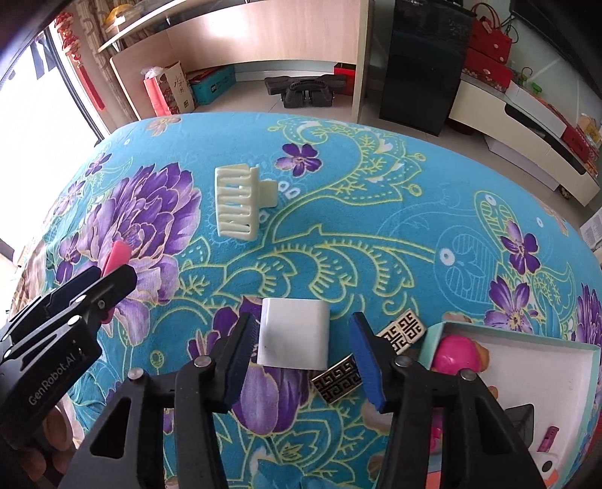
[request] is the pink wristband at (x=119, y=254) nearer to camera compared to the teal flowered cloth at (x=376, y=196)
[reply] yes
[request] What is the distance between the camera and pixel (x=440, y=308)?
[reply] 0.146 metres or so.
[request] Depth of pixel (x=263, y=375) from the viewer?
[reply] Somewhere near 0.139 metres.
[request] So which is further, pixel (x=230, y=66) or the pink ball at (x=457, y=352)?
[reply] Pixel (x=230, y=66), by depth.
